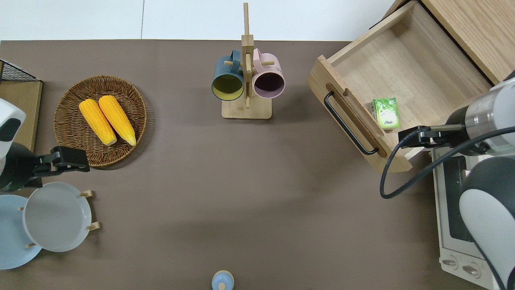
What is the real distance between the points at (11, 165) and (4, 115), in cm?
7.1
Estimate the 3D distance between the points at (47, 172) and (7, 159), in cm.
8.0
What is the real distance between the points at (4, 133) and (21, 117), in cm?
2.6
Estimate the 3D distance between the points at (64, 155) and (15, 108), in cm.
10.3
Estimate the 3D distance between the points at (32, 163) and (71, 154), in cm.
5.3
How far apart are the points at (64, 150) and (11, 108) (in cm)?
10.3
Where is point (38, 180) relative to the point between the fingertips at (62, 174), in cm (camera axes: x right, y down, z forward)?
-4.1, 1.1, -0.7
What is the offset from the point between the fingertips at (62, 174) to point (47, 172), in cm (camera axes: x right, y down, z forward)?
3.1, -1.0, -8.0
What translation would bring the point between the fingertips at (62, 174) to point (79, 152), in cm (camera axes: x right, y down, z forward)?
6.5, -4.3, -5.4
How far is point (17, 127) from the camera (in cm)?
35.5
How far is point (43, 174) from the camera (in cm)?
43.7
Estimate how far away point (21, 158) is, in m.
0.387
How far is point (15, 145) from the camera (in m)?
0.389
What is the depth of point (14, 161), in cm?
37.4
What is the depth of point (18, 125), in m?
0.355
